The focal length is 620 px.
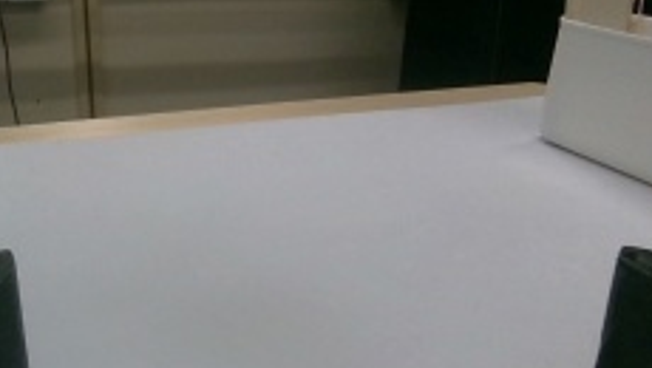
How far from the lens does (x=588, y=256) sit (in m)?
0.36

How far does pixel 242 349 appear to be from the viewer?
0.796 ft

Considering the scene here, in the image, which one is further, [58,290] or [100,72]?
[100,72]

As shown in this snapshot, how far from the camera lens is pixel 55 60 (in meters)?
1.41

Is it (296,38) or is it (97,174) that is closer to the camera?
(97,174)

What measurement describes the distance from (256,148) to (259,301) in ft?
0.60

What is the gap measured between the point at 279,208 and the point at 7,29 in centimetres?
123.2

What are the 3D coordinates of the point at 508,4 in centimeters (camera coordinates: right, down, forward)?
(39.0, -38.8, 143.0)

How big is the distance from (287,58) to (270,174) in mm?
1430

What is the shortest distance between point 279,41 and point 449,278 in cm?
151.5

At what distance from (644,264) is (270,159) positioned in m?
0.35

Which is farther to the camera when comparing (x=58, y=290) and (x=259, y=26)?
(x=259, y=26)

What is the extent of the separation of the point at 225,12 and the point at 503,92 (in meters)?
1.06

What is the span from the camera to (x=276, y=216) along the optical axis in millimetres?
350

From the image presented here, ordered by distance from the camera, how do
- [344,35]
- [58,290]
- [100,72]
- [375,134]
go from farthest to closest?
[344,35] > [100,72] > [375,134] > [58,290]

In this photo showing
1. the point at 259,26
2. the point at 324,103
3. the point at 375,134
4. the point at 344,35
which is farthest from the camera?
the point at 344,35

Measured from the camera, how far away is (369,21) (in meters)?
1.90

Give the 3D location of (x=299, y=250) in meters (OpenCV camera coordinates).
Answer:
(-0.015, 0.035, 0.321)

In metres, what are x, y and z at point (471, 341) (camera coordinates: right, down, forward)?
(0.062, 0.068, 0.268)

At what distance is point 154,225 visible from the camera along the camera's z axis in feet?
1.06

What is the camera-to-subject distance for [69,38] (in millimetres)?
1416

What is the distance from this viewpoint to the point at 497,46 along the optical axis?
1.46 meters

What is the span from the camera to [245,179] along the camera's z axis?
1.275 feet
